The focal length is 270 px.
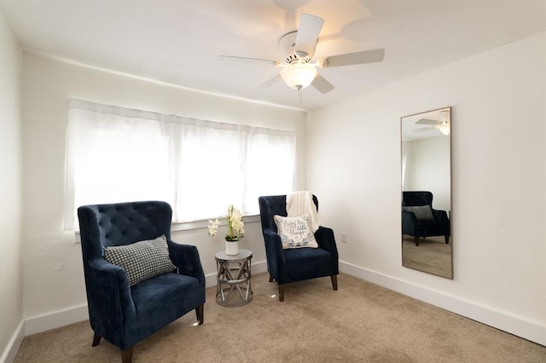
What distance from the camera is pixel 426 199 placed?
2.79 meters

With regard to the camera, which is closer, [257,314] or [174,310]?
[174,310]

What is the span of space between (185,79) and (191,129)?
545 mm

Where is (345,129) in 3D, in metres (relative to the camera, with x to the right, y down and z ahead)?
(0.98, -0.71, 3.67)

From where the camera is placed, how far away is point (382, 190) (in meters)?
3.21

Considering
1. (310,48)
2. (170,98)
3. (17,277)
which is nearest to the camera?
(310,48)

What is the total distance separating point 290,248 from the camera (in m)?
3.12

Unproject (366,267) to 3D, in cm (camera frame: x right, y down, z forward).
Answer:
(117, 107, 340)

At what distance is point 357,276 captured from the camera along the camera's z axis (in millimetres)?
3469

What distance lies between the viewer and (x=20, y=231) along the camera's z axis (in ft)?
7.13

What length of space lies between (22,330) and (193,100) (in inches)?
102

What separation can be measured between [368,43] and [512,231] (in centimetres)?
193

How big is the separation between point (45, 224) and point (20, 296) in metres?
0.58

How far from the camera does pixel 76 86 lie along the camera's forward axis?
2514 mm

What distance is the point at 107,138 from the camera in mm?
2629

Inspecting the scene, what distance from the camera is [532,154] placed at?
6.93ft

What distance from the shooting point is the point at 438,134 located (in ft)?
8.73

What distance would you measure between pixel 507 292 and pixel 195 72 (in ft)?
11.2

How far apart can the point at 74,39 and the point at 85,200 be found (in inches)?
53.6

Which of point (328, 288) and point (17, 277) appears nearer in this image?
point (17, 277)

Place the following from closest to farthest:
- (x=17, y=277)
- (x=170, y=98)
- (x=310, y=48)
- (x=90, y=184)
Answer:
(x=310, y=48)
(x=17, y=277)
(x=90, y=184)
(x=170, y=98)

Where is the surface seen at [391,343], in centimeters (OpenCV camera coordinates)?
(90, 124, 208)

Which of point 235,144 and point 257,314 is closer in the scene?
point 257,314
